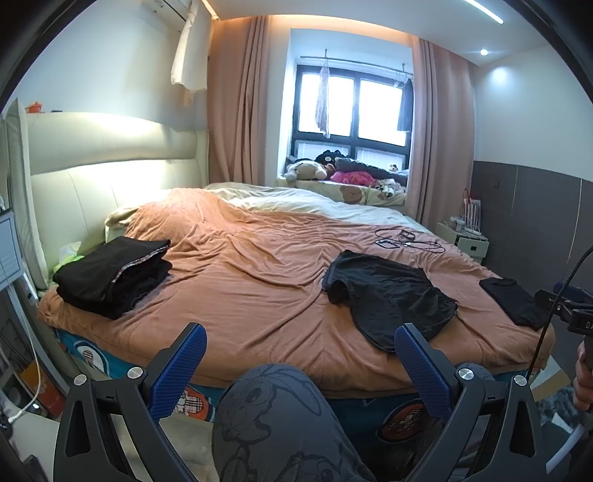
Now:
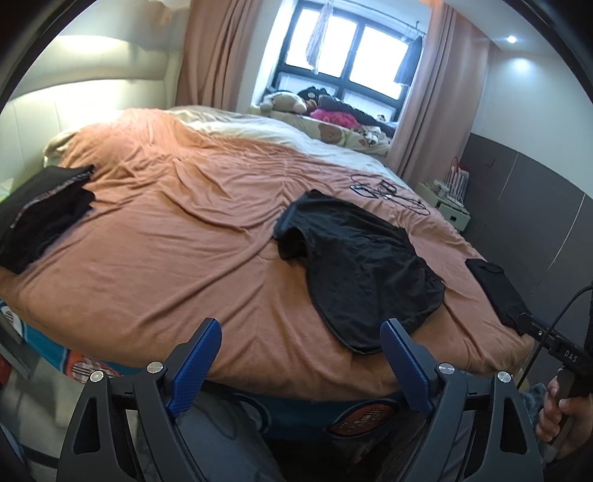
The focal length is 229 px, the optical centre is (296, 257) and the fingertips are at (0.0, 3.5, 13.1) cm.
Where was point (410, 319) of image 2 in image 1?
[428, 329]
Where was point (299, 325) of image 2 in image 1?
[350, 341]
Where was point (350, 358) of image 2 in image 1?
[386, 356]
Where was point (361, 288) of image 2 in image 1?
[390, 314]
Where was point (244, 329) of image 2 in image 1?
[315, 346]
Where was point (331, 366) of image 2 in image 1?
[374, 362]
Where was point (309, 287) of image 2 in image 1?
[353, 318]
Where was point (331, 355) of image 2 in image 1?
[373, 356]
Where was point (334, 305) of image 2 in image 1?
[372, 327]
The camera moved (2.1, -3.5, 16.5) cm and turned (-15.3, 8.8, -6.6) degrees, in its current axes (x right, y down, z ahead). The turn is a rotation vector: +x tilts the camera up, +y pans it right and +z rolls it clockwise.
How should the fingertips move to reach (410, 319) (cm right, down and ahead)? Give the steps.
In image 1: (428, 329)
Lens distortion: too large to triangulate
Depth ≈ 31.8 cm
Right of the camera ≈ 17.7 cm
Down from the camera ≈ 9.7 cm
Offset = (right, down, depth) - fingertips = (17.7, 9.7, 31.8) - (0.0, 3.5, 13.1) = (17.7, 6.2, 18.7) cm
Between the fingers? no
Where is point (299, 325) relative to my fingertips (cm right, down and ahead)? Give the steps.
In image 1: (350, 341)
Lens distortion: too large to triangulate
Depth ≈ 28.8 cm
Right of the camera ≈ 0.3 cm
Down from the camera ≈ 8.9 cm
Offset = (right, down, depth) - fingertips = (0.3, 8.9, 28.8) - (0.0, 3.5, 13.1) = (0.3, 5.4, 15.7) cm
Between the fingers? no
